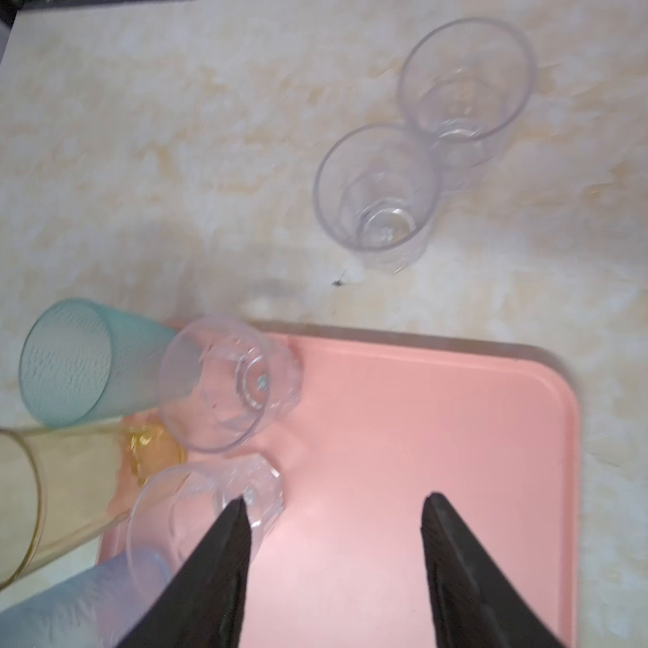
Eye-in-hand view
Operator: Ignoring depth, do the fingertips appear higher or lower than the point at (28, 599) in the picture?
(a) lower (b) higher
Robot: b
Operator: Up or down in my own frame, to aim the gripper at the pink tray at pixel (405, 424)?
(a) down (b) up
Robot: a
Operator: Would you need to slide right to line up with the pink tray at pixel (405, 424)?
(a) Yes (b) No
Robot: a
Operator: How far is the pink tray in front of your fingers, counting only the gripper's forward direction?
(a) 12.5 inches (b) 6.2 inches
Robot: b
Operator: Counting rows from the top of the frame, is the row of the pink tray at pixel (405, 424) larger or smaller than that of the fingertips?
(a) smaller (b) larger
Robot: a
